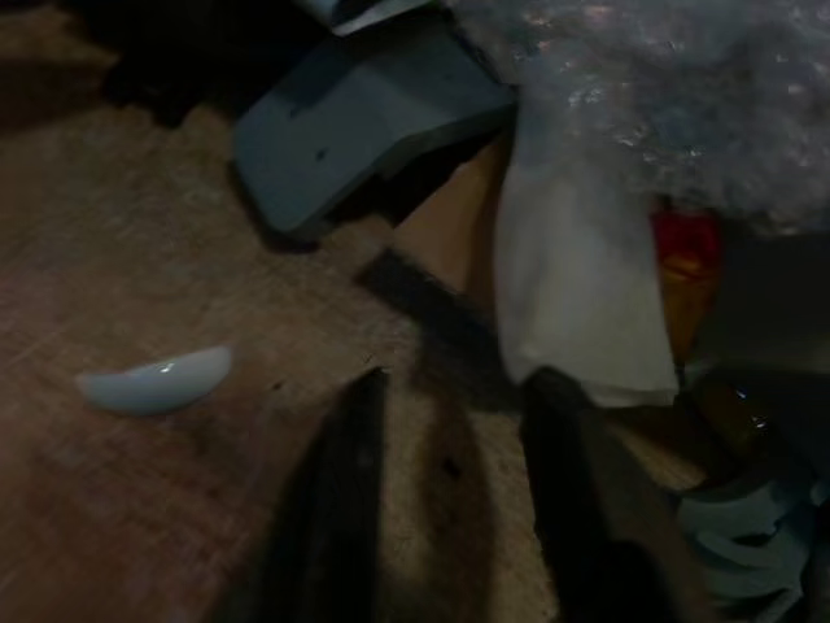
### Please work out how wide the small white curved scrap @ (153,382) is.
That'd be about 0.013 metres.

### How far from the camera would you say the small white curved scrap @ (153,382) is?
0.130 metres.

